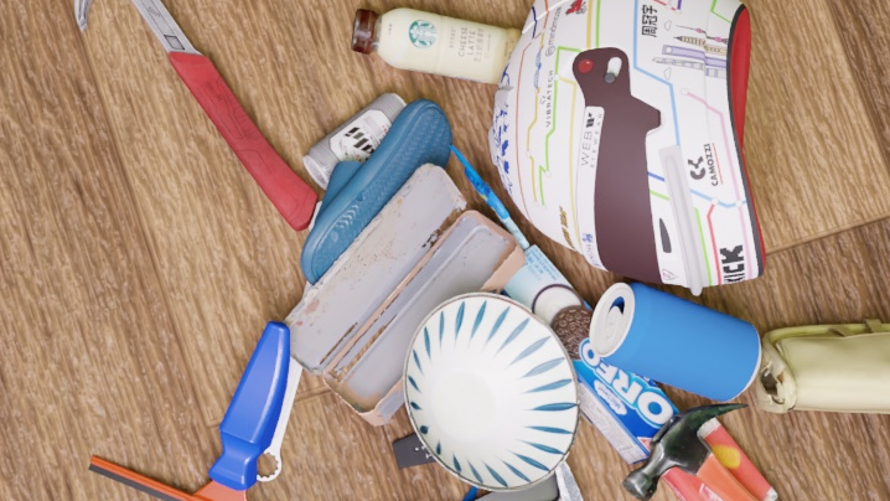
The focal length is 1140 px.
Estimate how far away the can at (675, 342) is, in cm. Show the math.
Edge pixels: (592, 310), (757, 371)
Real span parallel to the image plane ≈ 16.1 cm
Span in the image = √((757 − 592)² + (371 − 310)²) = 176 px
Distance from the camera = focal length × real span / span in the image = 1140 × 16.1 / 176 = 104.3 cm
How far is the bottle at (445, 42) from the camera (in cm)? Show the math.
Edge pixels: (352, 30), (509, 57)
Real span parallel to the image plane ≈ 15.3 cm
Span in the image = √((509 − 352)² + (57 − 30)²) = 159 px
Distance from the camera = focal length × real span / span in the image = 1140 × 15.3 / 159 = 109.7 cm
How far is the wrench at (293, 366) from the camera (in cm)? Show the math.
Edge pixels: (322, 202), (263, 482)
Real span parallel to the image plane ≈ 26.6 cm
Span in the image = √((322 − 263)² + (482 − 202)²) = 286 px
Distance from the camera = focal length × real span / span in the image = 1140 × 26.6 / 286 = 106.0 cm
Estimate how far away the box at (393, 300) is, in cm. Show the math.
Edge pixels: (474, 209), (324, 383)
Real span parallel to the image plane ≈ 20.6 cm
Span in the image = √((474 − 324)² + (383 − 209)²) = 230 px
Distance from the camera = focal length × real span / span in the image = 1140 × 20.6 / 230 = 102.1 cm
